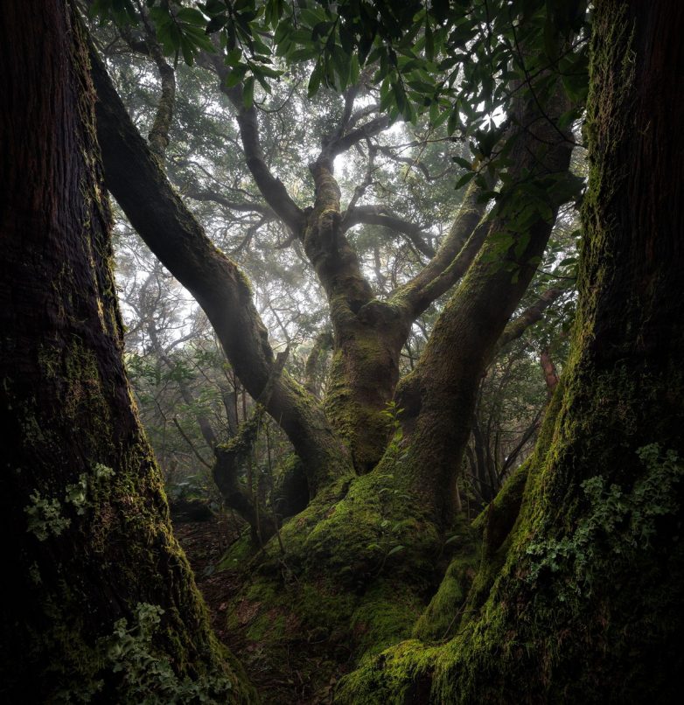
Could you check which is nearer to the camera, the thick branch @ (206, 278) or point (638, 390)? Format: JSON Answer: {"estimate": "point (638, 390)"}
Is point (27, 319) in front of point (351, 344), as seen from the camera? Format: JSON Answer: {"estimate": true}
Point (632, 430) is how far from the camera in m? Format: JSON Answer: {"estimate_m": 1.60}
